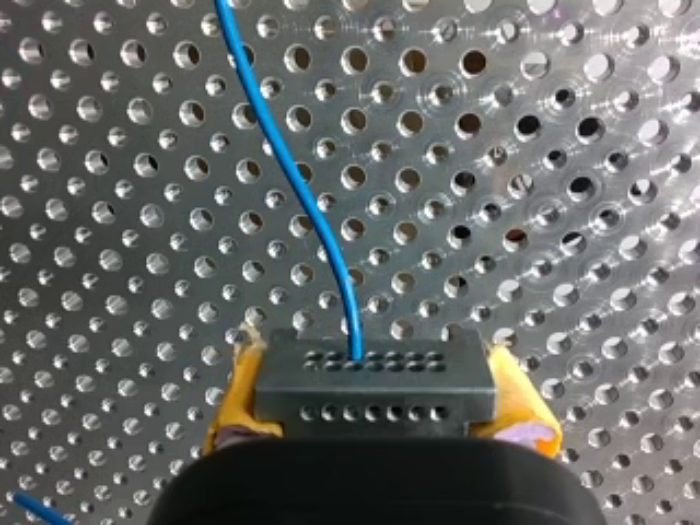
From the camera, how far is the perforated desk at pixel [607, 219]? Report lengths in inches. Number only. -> 9.1
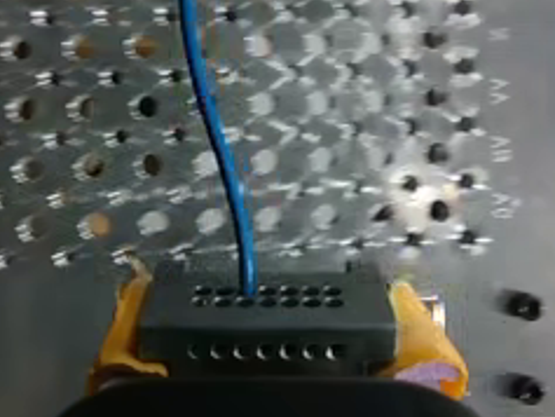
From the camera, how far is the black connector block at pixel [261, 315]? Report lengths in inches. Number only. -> 4.4
